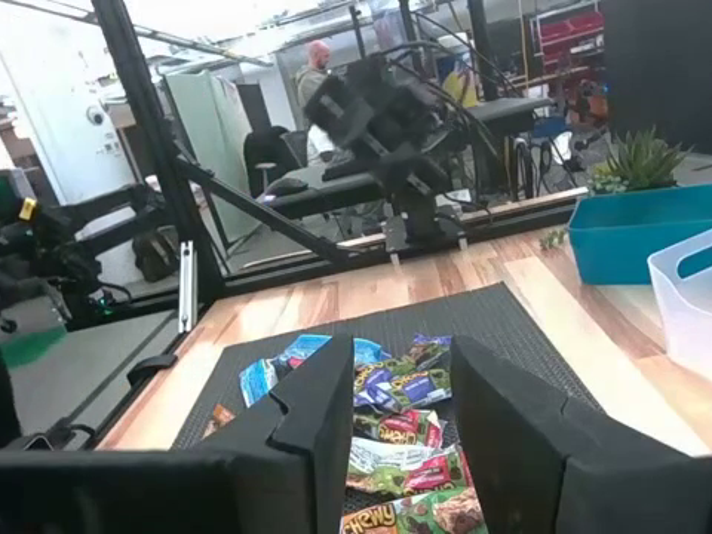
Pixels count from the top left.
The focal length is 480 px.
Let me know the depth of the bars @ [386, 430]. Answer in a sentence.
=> The picture puts the bars @ [386, 430] at a depth of 0.3m.
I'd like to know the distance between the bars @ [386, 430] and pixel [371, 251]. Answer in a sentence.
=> Measured point to point, the bars @ [386, 430] and pixel [371, 251] are 0.4m apart.
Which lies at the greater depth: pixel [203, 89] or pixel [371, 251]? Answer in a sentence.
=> Of pixel [203, 89] and pixel [371, 251], the one with the larger depth is pixel [203, 89].
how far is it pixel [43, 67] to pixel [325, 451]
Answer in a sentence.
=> The segment joining pixel [43, 67] and pixel [325, 451] has a length of 4.1m.
